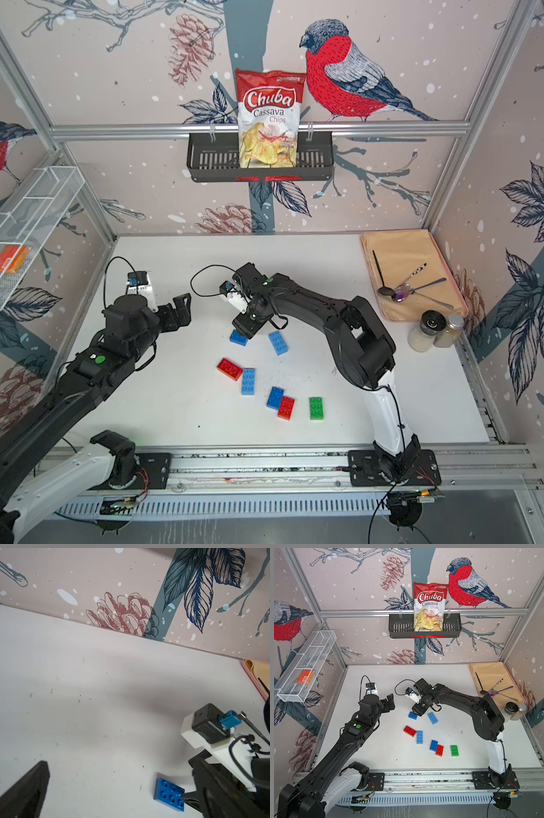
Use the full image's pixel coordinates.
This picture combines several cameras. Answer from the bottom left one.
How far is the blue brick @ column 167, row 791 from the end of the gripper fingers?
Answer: 0.228 metres
